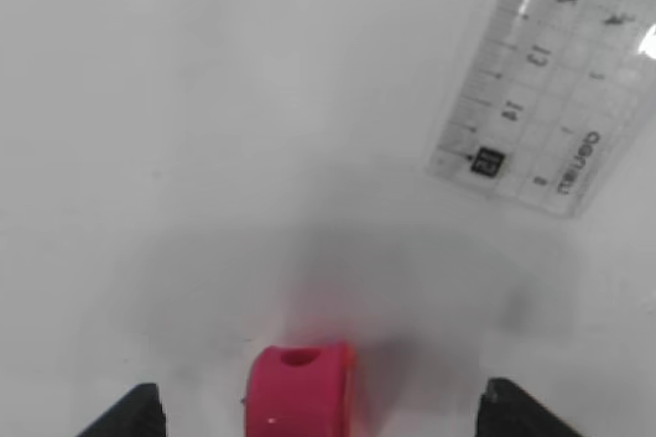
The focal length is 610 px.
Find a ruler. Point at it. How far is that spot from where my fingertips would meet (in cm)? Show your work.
Where the fingertips would meet: pixel (316, 398), depth ≈ 12.1 cm
Ruler: pixel (566, 68), depth ≈ 10.9 cm
Forward = object depth − fingertip depth = 10.9 − 12.1 = -1.2 cm
Right of the fingertips ≈ 4.4 cm
Down from the fingertips ≈ -6.1 cm
Distance = √(forward² + right² + down²) = √((-1.2)² + 4.4² + (-6.1)²) = 7.6 cm
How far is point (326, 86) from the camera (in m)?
0.116
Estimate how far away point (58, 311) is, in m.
0.141
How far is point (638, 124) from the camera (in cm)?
11.2
